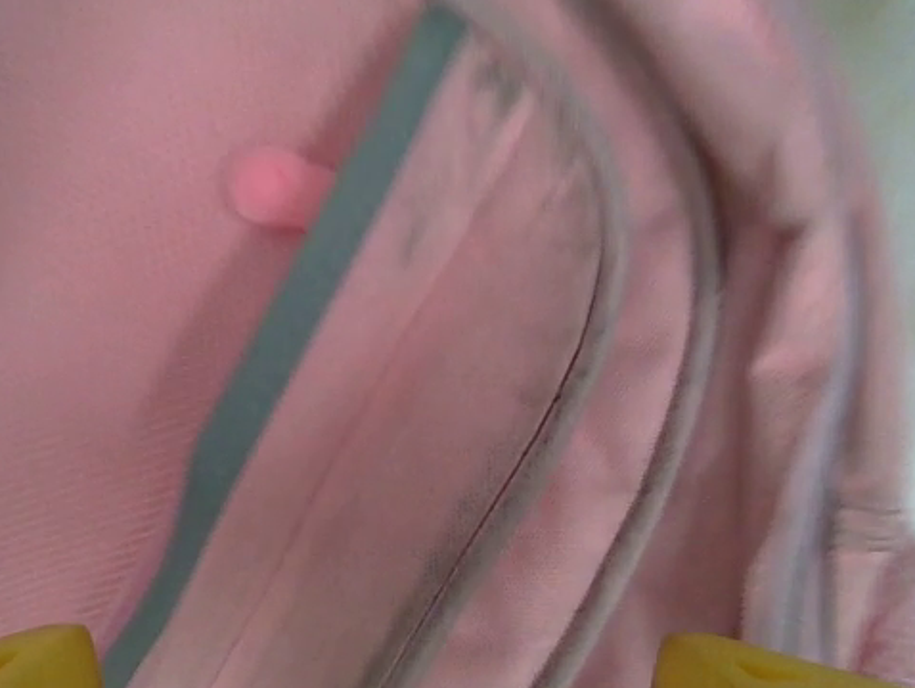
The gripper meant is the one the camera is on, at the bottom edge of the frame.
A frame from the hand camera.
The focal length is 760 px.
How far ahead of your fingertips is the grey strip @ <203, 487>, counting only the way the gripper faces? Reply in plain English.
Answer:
Along the tool axis, the grey strip @ <203, 487> sits beyond the tool tip by 0.058 m.
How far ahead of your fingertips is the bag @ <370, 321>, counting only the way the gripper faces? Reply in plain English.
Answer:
Along the tool axis, the bag @ <370, 321> sits beyond the tool tip by 0.067 m.
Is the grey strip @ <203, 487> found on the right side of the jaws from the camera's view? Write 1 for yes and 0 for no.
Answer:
0
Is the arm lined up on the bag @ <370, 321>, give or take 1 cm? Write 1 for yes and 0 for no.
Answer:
0
